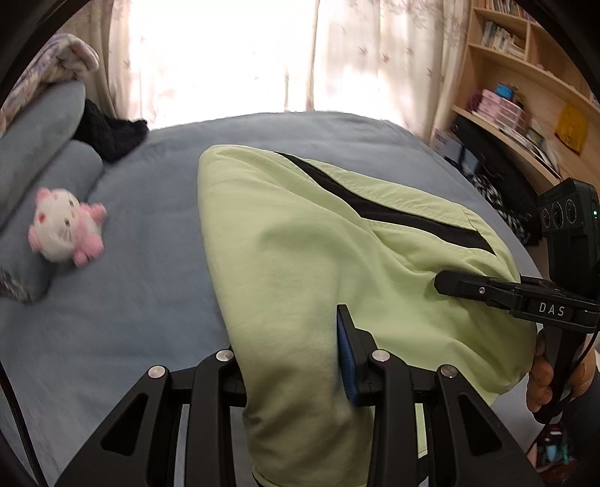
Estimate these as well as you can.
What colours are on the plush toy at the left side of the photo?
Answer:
Pink and white
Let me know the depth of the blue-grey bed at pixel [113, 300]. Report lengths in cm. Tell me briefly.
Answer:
Close to 33.5 centimeters.
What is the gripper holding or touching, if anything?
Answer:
A light green piece of fabric with a black stripe
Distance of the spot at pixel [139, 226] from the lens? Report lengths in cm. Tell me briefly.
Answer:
Approximately 45.6 centimeters.
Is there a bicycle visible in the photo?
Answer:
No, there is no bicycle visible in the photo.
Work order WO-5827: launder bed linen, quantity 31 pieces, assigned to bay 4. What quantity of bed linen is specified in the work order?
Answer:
The work order specifies 31 pieces of bed linen.
